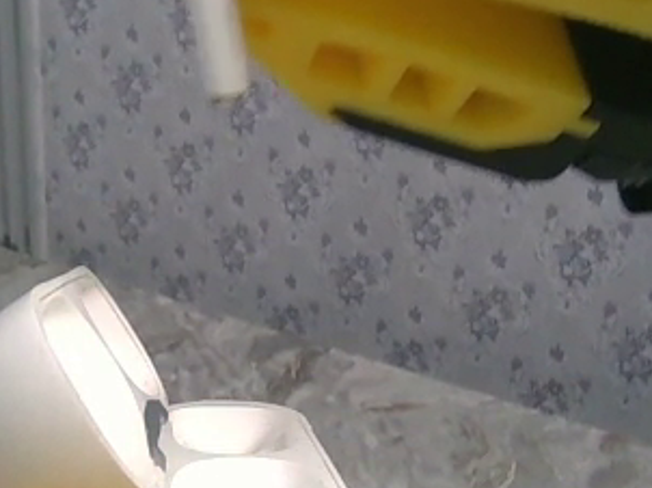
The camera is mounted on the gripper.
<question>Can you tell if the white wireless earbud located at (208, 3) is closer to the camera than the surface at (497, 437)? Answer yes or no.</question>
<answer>Yes</answer>
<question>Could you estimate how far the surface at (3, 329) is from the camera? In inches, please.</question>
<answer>The depth is 2.7 inches.</answer>
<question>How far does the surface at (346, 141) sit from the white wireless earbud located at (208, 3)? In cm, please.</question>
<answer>Close to 59.8 centimeters.</answer>
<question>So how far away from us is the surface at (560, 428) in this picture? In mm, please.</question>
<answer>It's about 608 millimeters away.</answer>
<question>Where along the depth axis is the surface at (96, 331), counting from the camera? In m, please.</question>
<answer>It's about 0.085 meters away.</answer>
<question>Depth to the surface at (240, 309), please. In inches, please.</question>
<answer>It's about 31.2 inches away.</answer>
